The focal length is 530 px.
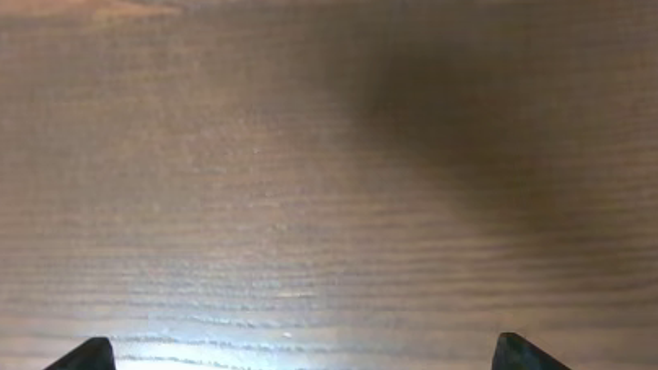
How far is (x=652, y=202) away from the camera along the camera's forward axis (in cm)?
23.9

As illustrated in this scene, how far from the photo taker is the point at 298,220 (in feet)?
0.779

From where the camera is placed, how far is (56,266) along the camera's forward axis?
235mm

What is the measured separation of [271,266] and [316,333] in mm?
36

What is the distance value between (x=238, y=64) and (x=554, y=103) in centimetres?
14.4

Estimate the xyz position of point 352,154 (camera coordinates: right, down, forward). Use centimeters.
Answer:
(1.0, -1.4, 24.0)

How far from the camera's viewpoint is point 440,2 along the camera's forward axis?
246 mm

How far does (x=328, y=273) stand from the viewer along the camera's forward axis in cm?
23.6

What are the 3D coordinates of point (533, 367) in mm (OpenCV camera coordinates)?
(32, 28, 84)

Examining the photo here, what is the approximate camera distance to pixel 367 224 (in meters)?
0.238

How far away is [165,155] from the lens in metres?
0.239

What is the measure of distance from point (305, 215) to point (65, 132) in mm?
118

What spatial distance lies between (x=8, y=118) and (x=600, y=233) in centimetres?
27.5

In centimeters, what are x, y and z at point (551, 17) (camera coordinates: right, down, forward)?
(10.1, -7.7, 24.6)

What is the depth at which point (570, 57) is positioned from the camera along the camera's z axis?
0.802 feet

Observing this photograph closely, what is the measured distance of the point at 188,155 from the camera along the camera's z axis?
0.239m

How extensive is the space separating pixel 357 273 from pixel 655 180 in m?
0.138

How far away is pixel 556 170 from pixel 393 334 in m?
0.103
